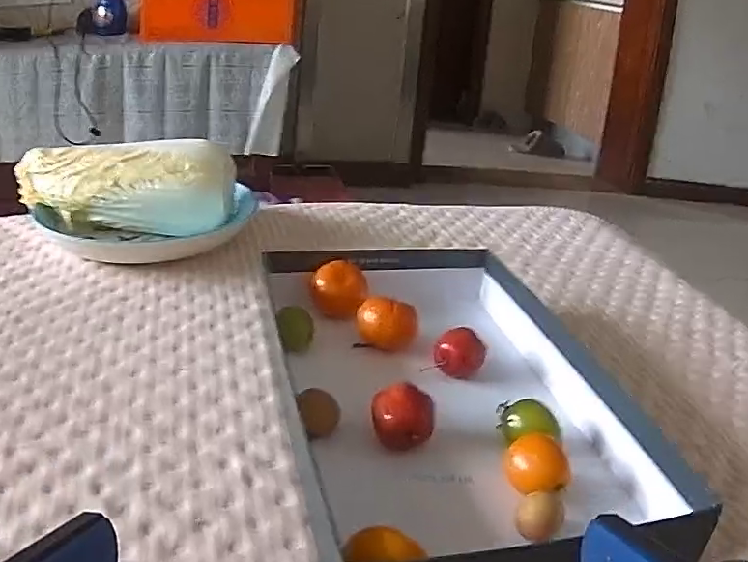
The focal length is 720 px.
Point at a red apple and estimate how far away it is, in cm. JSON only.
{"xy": [398, 411], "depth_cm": 36.4}
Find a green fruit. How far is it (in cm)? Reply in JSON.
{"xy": [527, 415], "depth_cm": 37.2}
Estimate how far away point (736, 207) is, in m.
2.890
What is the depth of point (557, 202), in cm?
256.3
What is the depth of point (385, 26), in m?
2.175
